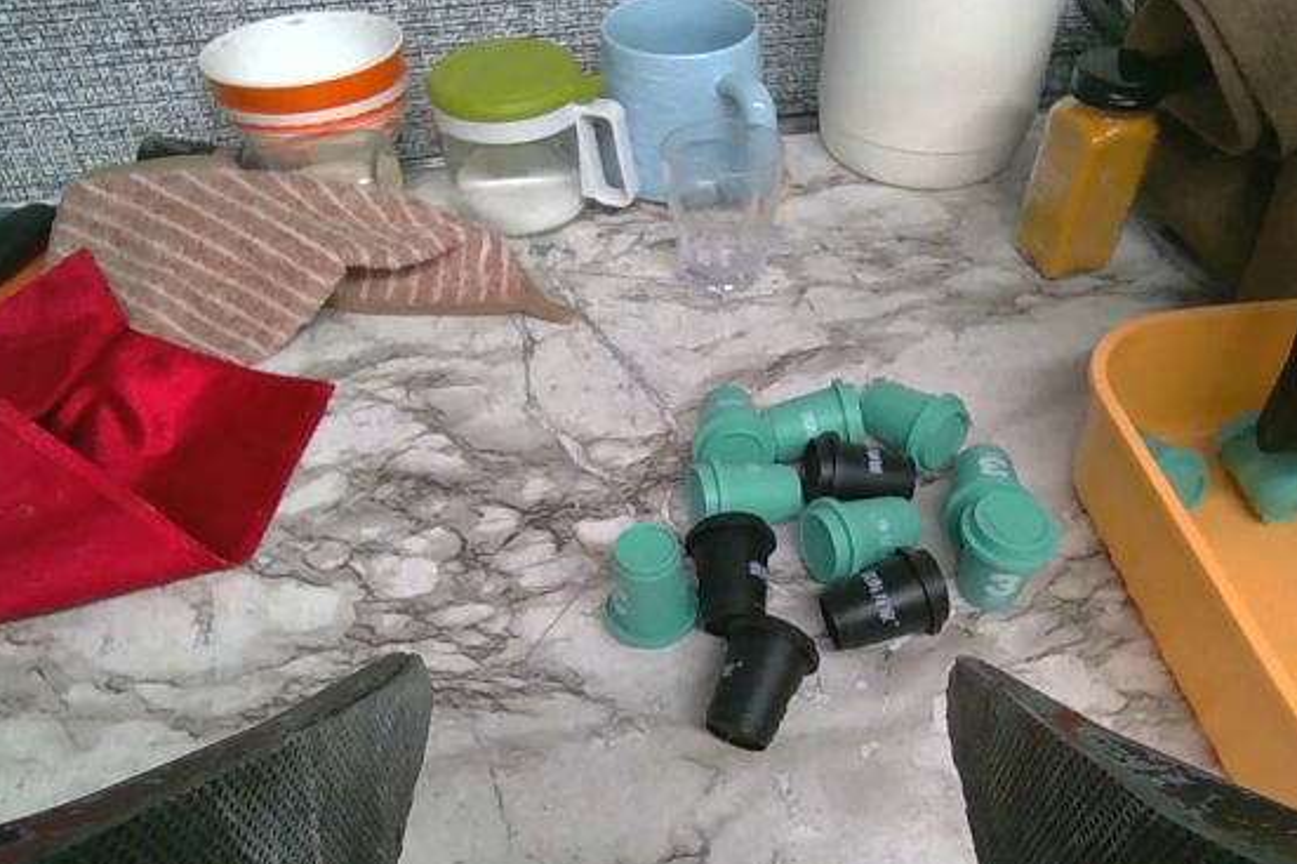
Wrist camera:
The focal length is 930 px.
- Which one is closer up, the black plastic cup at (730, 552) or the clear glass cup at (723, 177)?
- The black plastic cup
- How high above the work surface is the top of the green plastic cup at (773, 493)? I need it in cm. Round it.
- 3 cm
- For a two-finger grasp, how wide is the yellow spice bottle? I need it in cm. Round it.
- 5 cm
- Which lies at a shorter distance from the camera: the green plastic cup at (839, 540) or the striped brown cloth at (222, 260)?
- The green plastic cup
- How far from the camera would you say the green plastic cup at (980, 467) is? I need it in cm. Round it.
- 38 cm
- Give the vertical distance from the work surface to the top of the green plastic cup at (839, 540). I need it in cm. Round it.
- 3 cm
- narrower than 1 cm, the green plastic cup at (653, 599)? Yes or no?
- No
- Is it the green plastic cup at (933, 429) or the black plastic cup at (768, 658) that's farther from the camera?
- The green plastic cup
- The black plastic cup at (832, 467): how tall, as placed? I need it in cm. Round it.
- 3 cm
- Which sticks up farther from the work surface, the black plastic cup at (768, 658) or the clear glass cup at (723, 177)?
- The clear glass cup
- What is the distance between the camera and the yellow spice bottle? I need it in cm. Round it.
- 45 cm
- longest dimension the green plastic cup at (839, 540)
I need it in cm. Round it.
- 5 cm
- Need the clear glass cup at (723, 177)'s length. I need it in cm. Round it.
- 9 cm
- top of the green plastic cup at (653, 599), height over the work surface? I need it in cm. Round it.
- 4 cm
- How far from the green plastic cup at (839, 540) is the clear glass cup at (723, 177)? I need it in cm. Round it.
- 22 cm
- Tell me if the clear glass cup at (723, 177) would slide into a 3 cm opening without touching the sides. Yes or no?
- No
